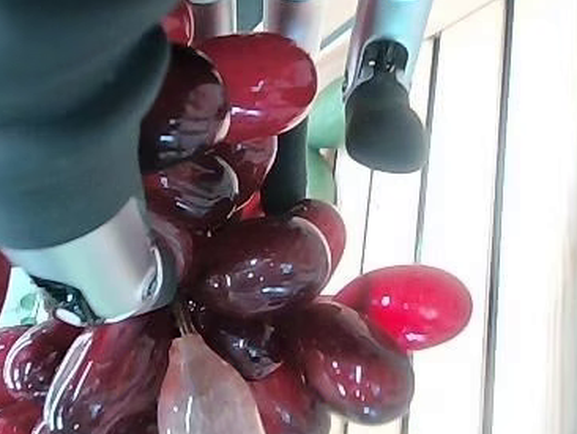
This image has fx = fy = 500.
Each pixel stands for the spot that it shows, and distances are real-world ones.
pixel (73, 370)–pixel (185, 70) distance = 6.4 cm
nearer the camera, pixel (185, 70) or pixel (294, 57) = Pixel (185, 70)
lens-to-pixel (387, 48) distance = 12.6 cm
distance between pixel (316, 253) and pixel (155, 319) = 3.9 cm
